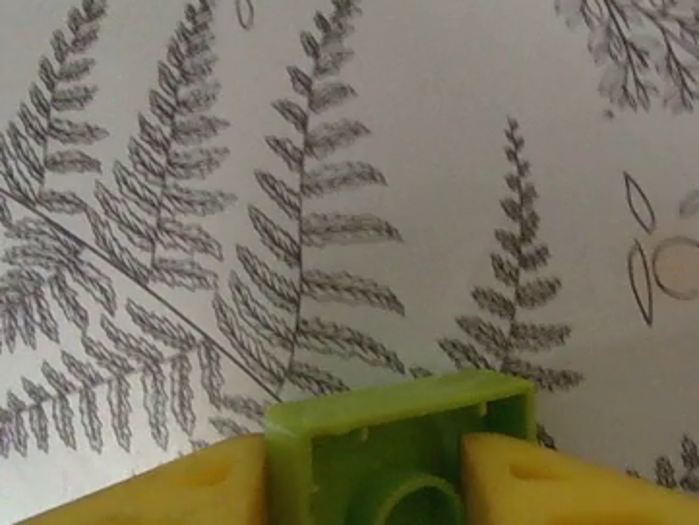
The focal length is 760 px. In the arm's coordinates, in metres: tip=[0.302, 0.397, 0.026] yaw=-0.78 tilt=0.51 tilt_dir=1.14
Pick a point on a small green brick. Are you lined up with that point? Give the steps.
Small green brick: at (364, 465)
Going straight down, the gripper lands at: (369, 471)
Gap right in the image: about 0.001 m
Gap up in the image: about 0.004 m
Image right, in the arm's axes = (cos(yaw), sin(yaw)) = (cos(-0.78), sin(-0.78)) = (0.711, -0.703)
Image up, in the arm's axes = (-sin(yaw), cos(yaw)) = (0.703, 0.711)
Move = gap right * image right + gap up * image up = 0.001 * (0.711, -0.703) + 0.004 * (0.703, 0.711) = (0.004, 0.002) m
New position = tip + move = (0.302, 0.397) + (0.004, 0.002) = (0.306, 0.399) m
Length of the move = sqrt(0.004^2 + 0.002^2) = 0.004 m
Lined up (within 0.02 m)? 0.004 < 0.02, so yes
